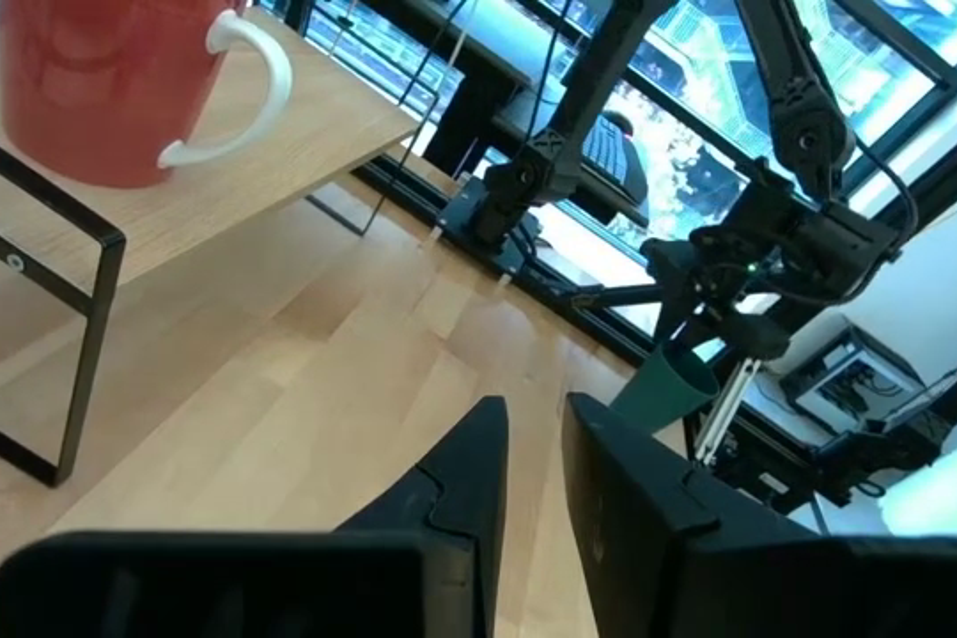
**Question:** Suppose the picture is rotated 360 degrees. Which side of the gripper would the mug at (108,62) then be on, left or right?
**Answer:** left

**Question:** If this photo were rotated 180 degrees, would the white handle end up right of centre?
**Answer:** yes

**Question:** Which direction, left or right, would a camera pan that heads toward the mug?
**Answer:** left

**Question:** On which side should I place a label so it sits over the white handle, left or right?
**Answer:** left

